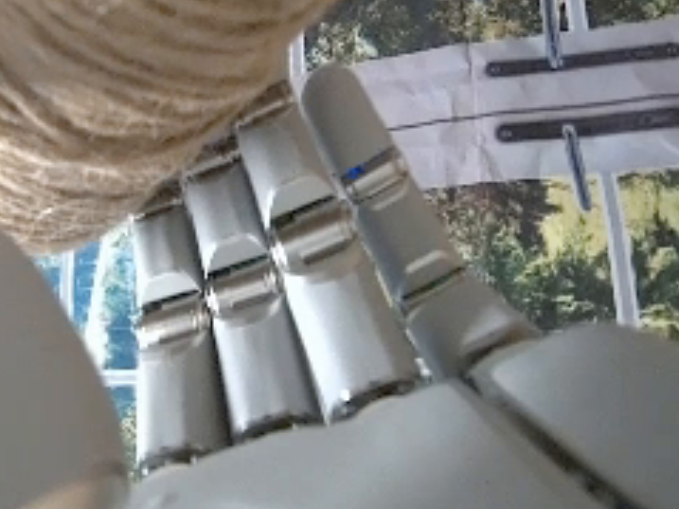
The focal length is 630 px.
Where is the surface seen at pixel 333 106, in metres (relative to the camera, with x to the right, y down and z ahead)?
(-0.003, -0.029, 0.143)

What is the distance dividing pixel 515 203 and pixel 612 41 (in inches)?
5.11

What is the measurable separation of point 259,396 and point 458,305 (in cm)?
3.7

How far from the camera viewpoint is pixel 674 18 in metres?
0.530

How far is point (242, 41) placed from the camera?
90 millimetres

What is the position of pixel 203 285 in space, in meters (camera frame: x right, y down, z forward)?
(-0.029, 0.006, 0.131)

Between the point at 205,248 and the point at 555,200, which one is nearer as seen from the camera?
the point at 205,248

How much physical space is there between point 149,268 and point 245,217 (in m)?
0.024

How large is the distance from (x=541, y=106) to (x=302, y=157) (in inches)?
16.23

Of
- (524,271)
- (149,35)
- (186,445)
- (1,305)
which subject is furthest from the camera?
(524,271)

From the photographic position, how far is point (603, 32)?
52.6 cm

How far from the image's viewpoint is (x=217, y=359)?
125mm

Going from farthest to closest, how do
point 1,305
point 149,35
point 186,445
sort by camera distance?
point 186,445
point 149,35
point 1,305

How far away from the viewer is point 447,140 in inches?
19.77

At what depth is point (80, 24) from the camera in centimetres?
8.1

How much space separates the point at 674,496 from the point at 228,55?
0.225 feet

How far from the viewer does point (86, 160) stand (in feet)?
0.318

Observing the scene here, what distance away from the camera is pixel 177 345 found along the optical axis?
12.5 cm

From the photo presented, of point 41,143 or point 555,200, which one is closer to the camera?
point 41,143

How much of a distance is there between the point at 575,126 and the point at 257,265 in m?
0.425

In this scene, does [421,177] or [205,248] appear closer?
[205,248]

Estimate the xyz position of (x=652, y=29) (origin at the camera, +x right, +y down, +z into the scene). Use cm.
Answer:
(20.6, -14.4, 52.7)

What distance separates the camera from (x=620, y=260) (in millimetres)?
485
